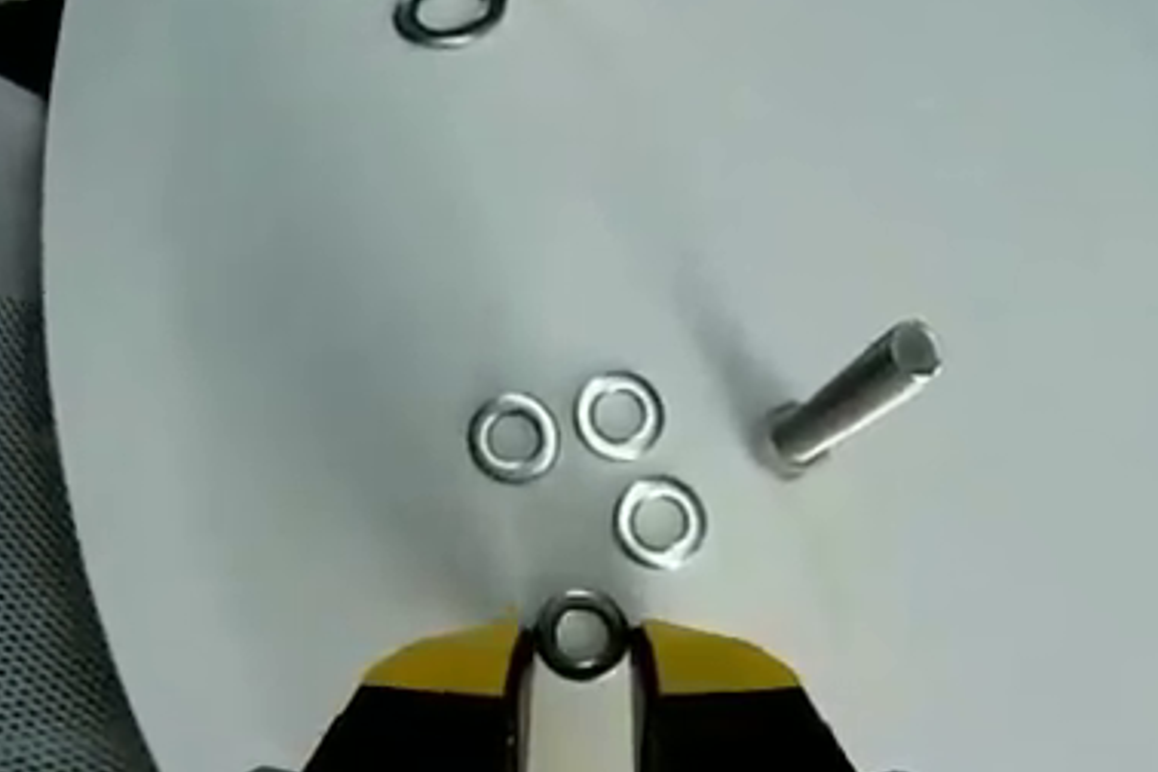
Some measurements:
How far into the scene is the washer seen at (657, 488), counting from the camera?
a) 5.2 in
b) 3.4 in
Answer: a
Tell me how wide the washer seen at (657, 488) is. Report lengths in inches.
Answer: 0.8 in
